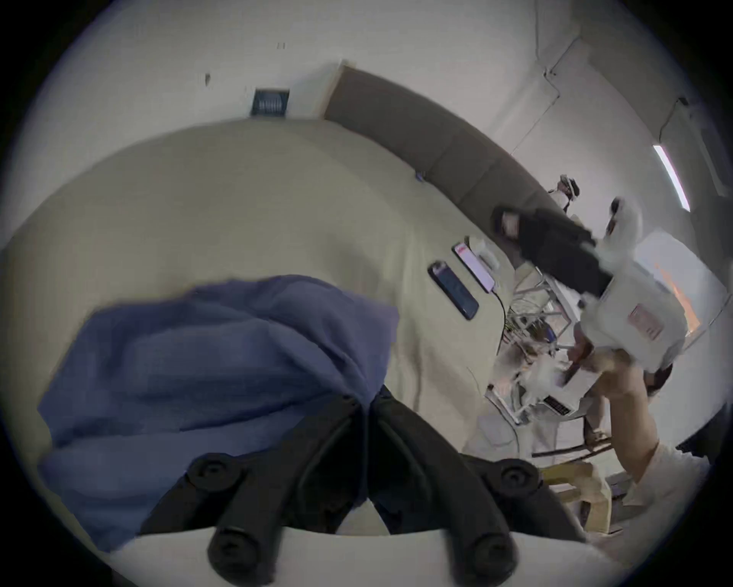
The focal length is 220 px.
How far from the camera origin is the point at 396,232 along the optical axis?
433mm

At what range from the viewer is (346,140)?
0.599 m

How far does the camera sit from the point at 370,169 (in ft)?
1.746

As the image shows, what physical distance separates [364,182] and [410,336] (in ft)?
1.268

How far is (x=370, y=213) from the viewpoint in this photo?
430 mm

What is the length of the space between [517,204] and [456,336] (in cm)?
54.8

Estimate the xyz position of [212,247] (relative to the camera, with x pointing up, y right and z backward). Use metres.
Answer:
(0.064, -0.210, -0.241)

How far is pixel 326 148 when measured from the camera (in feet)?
1.700

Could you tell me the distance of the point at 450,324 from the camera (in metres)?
0.378

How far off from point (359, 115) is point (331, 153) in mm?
415

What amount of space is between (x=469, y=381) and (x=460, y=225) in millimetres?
461

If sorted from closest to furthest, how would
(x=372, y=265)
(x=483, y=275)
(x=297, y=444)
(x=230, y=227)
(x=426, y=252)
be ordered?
(x=297, y=444), (x=230, y=227), (x=372, y=265), (x=426, y=252), (x=483, y=275)

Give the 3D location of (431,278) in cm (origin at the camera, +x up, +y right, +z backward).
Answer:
(3.1, 12.7, -41.4)

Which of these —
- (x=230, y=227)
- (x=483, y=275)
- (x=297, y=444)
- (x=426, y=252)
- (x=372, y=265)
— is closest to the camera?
(x=297, y=444)

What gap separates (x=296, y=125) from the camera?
55.2 cm

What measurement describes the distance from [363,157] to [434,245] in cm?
34.7

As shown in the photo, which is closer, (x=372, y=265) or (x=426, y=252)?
(x=372, y=265)

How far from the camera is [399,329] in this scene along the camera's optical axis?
0.317 metres

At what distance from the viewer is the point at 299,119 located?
602 millimetres

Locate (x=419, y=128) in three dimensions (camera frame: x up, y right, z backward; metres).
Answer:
(0.598, 0.189, -0.616)

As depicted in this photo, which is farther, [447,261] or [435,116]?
[435,116]

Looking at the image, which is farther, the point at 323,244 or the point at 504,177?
the point at 504,177

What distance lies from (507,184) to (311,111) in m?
0.842
